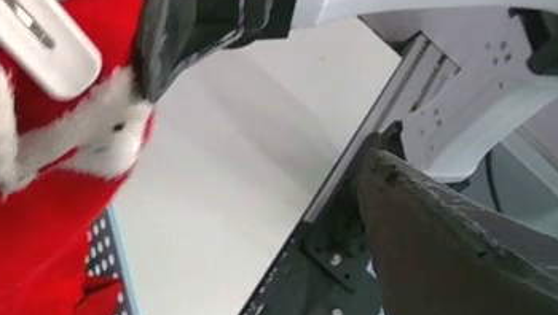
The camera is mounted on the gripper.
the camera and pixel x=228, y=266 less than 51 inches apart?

Yes.

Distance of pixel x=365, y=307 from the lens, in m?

About 0.737 metres.

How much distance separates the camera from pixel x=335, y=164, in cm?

About 80.3 centimetres.

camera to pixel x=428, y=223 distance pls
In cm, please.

About 11.4 centimetres.

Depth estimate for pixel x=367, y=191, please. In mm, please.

About 147 millimetres.

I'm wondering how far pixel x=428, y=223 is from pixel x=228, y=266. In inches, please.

About 22.6 inches.

